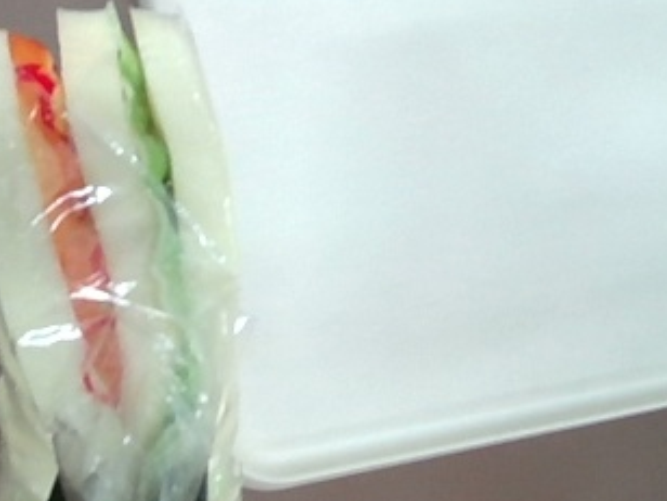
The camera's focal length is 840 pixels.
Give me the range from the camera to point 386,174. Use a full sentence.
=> The estimated depth of point 386,174 from the camera is 39.0 centimeters.
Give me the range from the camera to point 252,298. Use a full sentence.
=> The estimated depth of point 252,298 from the camera is 38.7 centimeters.
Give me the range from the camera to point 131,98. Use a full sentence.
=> The estimated depth of point 131,98 from the camera is 15.0 centimeters.
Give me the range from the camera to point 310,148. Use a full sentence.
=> The estimated depth of point 310,148 from the camera is 37.6 centimeters.
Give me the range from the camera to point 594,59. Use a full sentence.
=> The estimated depth of point 594,59 from the camera is 40.3 centimeters.
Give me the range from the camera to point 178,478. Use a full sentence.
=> The estimated depth of point 178,478 from the camera is 13.0 centimeters.
